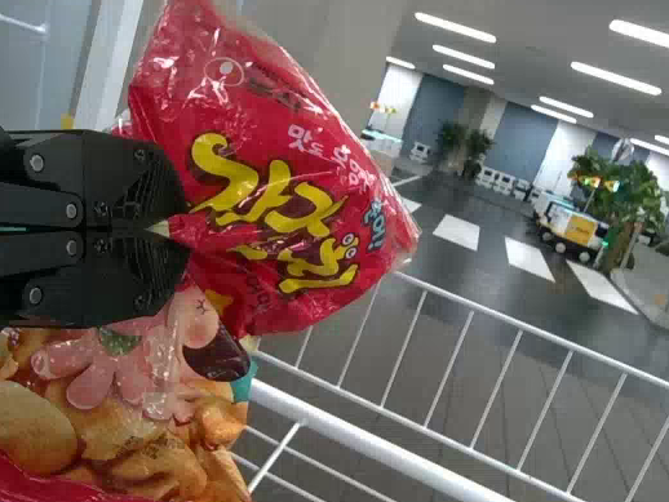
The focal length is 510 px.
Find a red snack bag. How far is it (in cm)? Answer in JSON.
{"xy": [298, 222], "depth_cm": 20.7}
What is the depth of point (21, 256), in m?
0.11
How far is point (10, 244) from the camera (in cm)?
10.3
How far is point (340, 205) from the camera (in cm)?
21.4
